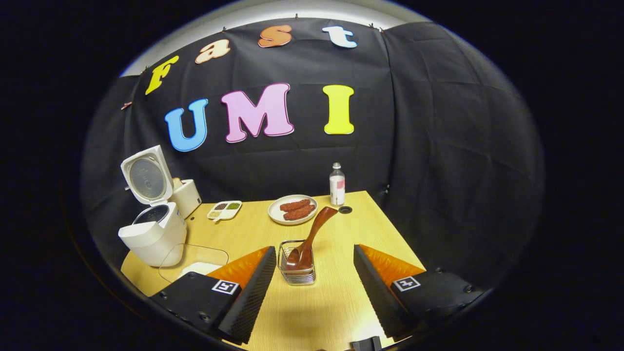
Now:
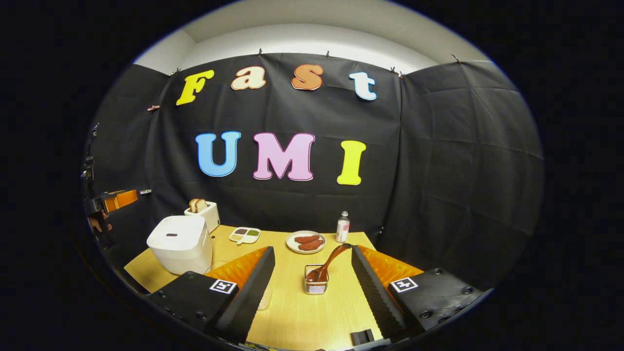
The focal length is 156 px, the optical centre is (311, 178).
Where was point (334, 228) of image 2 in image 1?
[327, 188]
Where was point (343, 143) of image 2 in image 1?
[325, 88]
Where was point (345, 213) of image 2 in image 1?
[337, 165]
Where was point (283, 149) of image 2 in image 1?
[255, 104]
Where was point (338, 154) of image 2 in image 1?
[320, 101]
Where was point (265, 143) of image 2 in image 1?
[234, 102]
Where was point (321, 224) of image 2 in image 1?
[313, 185]
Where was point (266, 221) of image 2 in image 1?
[249, 190]
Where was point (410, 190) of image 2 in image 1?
[415, 138]
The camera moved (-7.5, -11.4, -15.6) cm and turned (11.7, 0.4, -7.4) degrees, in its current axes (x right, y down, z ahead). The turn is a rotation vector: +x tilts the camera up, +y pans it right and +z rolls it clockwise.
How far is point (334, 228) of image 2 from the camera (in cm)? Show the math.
In image 1: (327, 188)
Lens distortion: too large to triangulate
Depth by eye ≈ 98.8 cm
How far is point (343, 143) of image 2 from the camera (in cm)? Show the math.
In image 1: (325, 88)
Lens distortion: too large to triangulate
Depth by eye ≈ 91.0 cm
